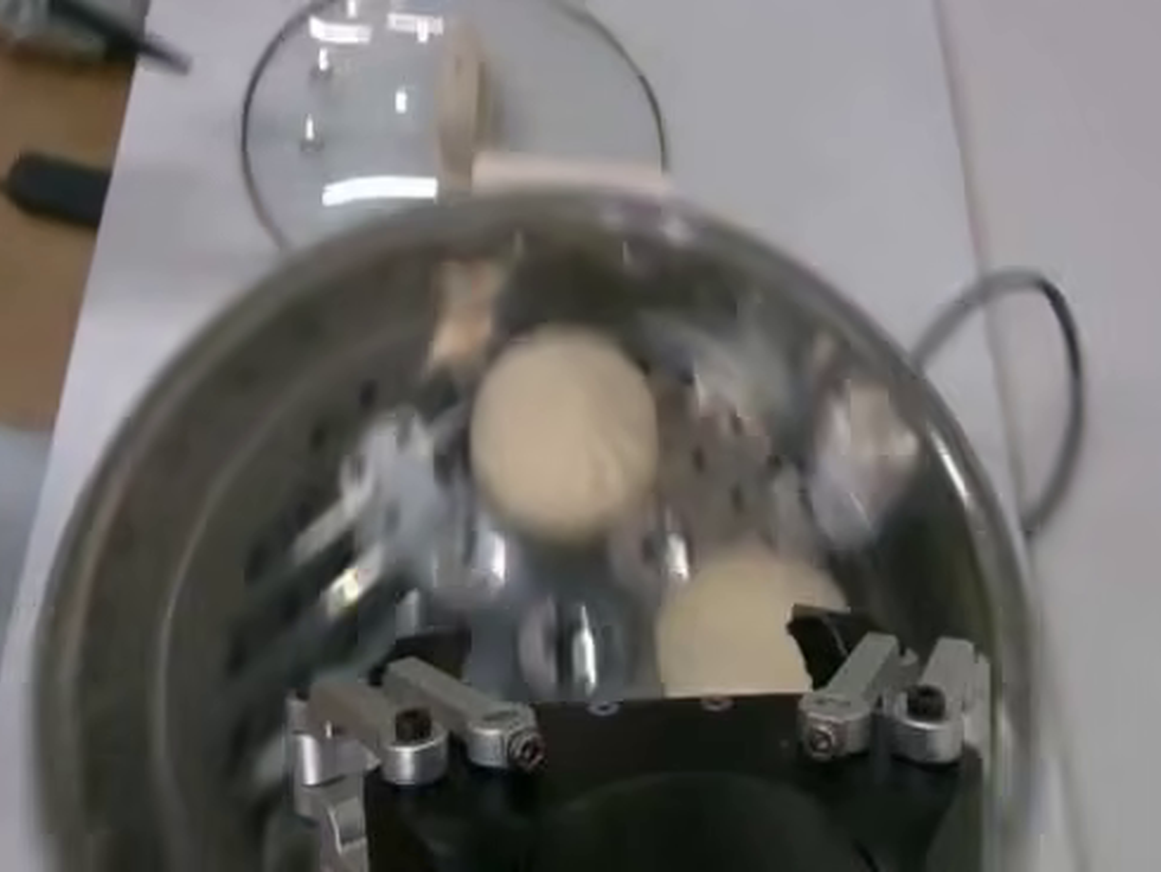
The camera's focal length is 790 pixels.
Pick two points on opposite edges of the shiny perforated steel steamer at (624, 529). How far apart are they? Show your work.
Real size ≈ 27.7 cm
Edge pixels: (69, 531), (1007, 528)
Size in pixels = sqrt((1007 - 69)^2 + (531 - 528)^2) = 938 px
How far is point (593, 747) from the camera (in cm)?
15.0
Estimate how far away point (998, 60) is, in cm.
54.9
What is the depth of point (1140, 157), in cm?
52.6
